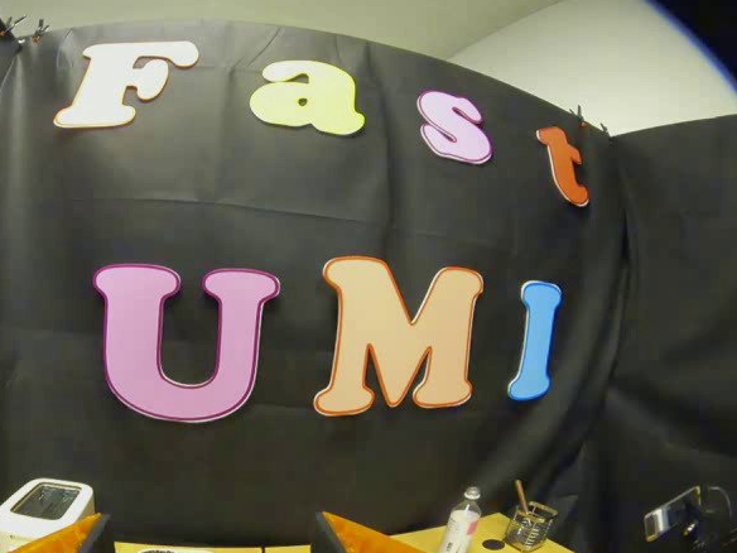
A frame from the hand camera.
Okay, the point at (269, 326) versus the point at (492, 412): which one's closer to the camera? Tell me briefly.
The point at (269, 326) sits closer.
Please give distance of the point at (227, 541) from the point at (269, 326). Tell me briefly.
Around 18.9 inches, point to point.
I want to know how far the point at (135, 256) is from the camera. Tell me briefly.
That's 23.4 inches.
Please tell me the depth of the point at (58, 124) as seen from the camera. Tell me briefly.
Around 22.8 inches.
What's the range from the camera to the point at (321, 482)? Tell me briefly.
Estimated at 25.8 inches.
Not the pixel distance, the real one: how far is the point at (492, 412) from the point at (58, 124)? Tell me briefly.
The distance is about 43.9 inches.
